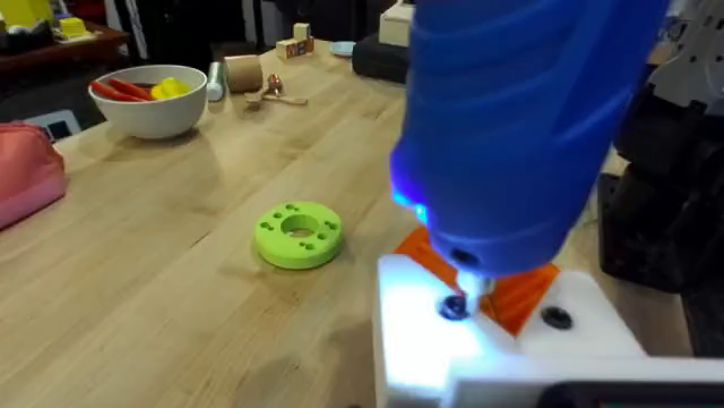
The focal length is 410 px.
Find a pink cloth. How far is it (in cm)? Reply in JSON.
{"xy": [27, 176], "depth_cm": 43.6}
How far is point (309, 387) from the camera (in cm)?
30.0
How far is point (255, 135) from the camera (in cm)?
61.4
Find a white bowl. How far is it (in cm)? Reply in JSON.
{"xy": [148, 108], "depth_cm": 52.4}
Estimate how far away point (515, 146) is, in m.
0.081
